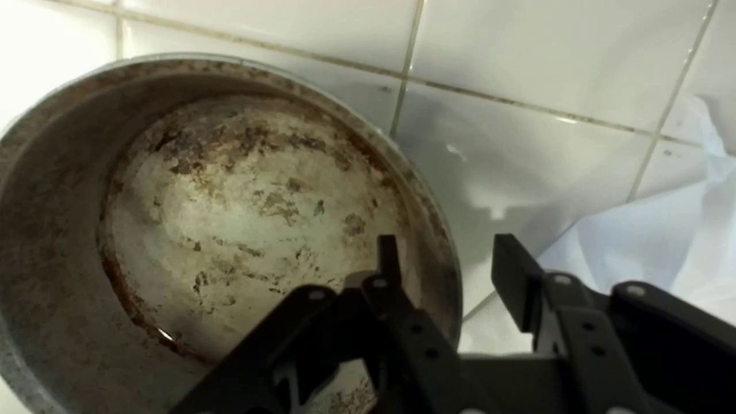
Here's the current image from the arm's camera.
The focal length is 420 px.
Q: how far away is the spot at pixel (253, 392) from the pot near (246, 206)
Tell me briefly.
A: ~4.4 inches
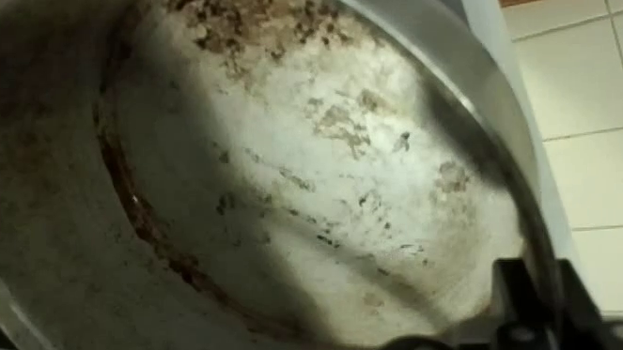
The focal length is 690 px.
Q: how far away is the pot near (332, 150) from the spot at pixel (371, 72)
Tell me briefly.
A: ~1.1 inches
